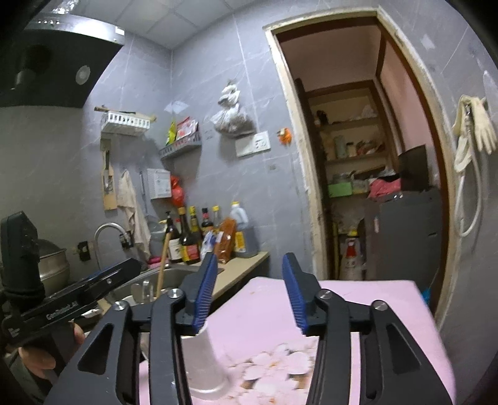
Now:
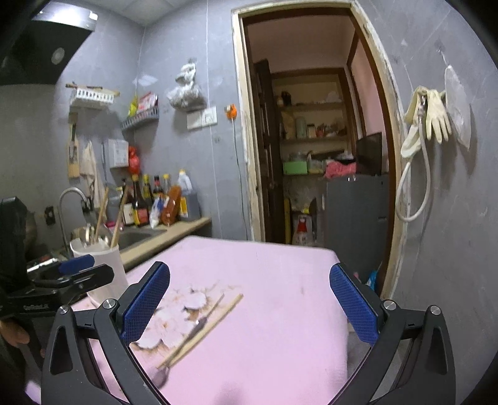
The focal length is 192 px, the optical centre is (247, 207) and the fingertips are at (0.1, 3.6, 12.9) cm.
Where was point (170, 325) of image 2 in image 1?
[278, 399]
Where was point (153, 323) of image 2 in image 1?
[257, 400]
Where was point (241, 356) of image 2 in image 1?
out of view
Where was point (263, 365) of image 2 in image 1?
out of view
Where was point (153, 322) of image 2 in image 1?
[256, 399]
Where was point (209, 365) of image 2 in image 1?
out of view
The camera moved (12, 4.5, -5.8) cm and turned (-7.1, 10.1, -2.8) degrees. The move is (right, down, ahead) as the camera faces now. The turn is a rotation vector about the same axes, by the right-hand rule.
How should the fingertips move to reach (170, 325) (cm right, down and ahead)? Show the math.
In image 1: (278, 399)
Lens distortion: too large to triangulate
Estimated depth: about 24.3 cm
Right of the camera: about -12.1 cm
Down from the camera: about 18.4 cm
Offset = (right, down, depth) - fingertips = (-12.1, 18.4, 24.3) - (0.1, 3.6, 12.9) = (-12.2, 14.8, 11.4) cm
Between the fingers? no
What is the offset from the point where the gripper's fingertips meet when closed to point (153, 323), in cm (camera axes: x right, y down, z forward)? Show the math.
In image 1: (257, 400)
Lens distortion: too large to triangulate
Estimated depth: about 23.9 cm
Right of the camera: about -14.9 cm
Down from the camera: about 18.6 cm
Offset = (right, down, depth) - fingertips = (-14.9, 18.6, 23.9) - (0.1, 3.6, 12.9) = (-15.0, 15.0, 11.0) cm
Between the fingers? no
